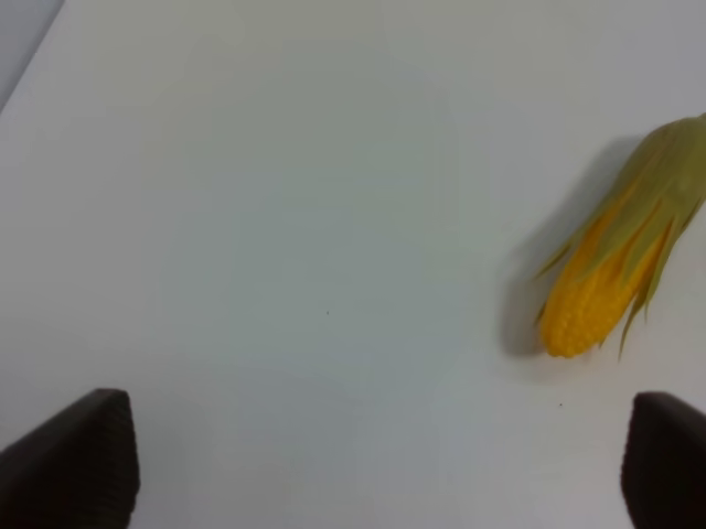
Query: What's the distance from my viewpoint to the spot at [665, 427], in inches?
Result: About 4.3 in from the camera.
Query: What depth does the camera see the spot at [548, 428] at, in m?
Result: Maybe 0.366 m.
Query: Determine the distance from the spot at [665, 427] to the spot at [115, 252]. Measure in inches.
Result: Just about 14.4 in.
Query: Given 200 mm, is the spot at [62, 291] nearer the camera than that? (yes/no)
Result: no
